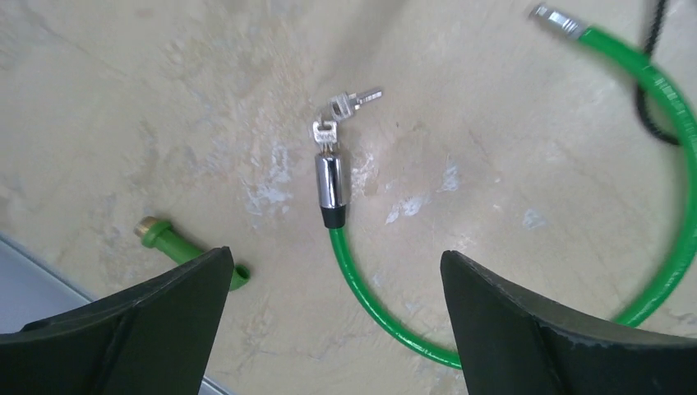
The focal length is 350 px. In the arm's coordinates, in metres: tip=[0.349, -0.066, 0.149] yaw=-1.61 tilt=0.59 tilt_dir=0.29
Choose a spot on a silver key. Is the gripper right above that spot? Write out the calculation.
Silver key: at (344, 103)
Spot straight below the gripper: (379, 181)
Offset right in the picture ≈ -0.027 m
Offset up in the picture ≈ 0.059 m
Picture right, in the arm's axes = (cos(yaw), sin(yaw)) = (cos(-1.61), sin(-1.61)) = (-0.039, -0.999)
Picture up, in the arm's axes = (-sin(yaw), cos(yaw)) = (0.999, -0.039)
Move = offset right · picture right + offset up · picture up = -0.027 · (-0.039, -0.999) + 0.059 · (0.999, -0.039) = (0.060, 0.025) m
New position = tip + move = (0.349, -0.066) + (0.060, 0.025) = (0.409, -0.041) m
Distance to move = √(0.060² + 0.025²) = 0.065 m
Lined up (within 0.02 m)? 0.065 ≥ 0.02, so no
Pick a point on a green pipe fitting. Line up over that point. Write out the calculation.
Green pipe fitting: at (153, 230)
Spot straight below the gripper: (379, 181)
Offset right in the picture ≈ -0.192 m
Offset up in the picture ≈ -0.048 m
Picture right, in the arm's axes = (cos(yaw), sin(yaw)) = (cos(-1.61), sin(-1.61)) = (-0.039, -0.999)
Picture up, in the arm's axes = (-sin(yaw), cos(yaw)) = (0.999, -0.039)
Move = offset right · picture right + offset up · picture up = -0.192 · (-0.039, -0.999) + (-0.048) · (0.999, -0.039) = (-0.040, 0.194) m
New position = tip + move = (0.349, -0.066) + (-0.040, 0.194) = (0.309, 0.128) m
Distance to move = √((-0.040)² + 0.194²) = 0.198 m
Already lined up (within 0.02 m)? 0.198 ≥ 0.02, so no
